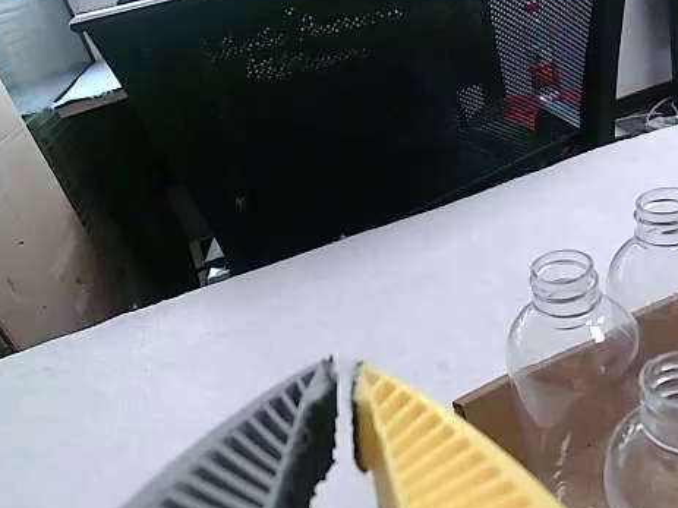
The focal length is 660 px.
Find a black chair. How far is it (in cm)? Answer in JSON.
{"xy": [358, 76], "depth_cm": 66.7}
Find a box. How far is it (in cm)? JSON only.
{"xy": [505, 398], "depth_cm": 26.7}
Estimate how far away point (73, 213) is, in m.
1.812
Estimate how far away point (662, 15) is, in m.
2.429
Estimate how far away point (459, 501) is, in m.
0.096
